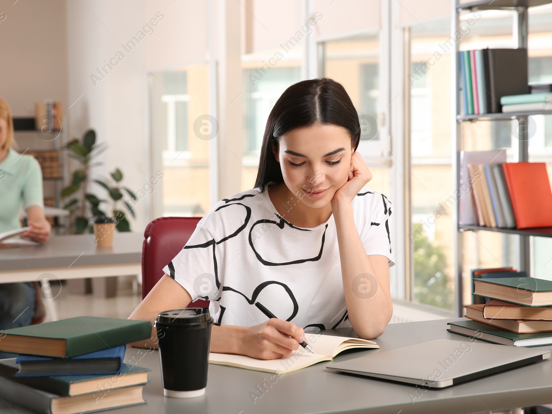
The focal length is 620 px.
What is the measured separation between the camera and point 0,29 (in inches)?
267

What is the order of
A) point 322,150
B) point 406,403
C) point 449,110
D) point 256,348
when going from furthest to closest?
point 449,110, point 322,150, point 256,348, point 406,403

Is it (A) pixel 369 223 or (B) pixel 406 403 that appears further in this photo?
(A) pixel 369 223

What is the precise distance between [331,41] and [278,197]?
2.77 m

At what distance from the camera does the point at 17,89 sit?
6.87 metres

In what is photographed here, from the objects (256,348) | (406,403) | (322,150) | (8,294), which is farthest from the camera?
(8,294)

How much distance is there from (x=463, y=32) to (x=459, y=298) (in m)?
1.35

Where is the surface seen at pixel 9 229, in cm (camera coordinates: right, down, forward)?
(-132, 11, 308)

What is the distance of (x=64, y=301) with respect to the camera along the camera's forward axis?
5.72m

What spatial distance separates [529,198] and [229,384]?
180cm

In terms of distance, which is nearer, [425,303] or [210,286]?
[210,286]

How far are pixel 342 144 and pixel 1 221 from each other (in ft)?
7.42

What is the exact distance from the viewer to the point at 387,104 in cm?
357

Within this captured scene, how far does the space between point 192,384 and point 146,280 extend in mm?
742

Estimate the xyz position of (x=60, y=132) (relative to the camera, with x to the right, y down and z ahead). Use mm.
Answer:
(-2427, -836, 6966)

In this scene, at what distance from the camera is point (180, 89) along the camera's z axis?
20.6 feet

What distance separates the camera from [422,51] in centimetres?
337

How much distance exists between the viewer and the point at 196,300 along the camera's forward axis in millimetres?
1618

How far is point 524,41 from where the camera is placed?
2.71 m

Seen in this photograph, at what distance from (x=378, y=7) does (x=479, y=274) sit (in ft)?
6.10

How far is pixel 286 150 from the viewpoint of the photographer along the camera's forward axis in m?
1.39

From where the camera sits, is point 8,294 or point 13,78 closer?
point 8,294

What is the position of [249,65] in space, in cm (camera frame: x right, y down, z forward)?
(-22, -117, 510)
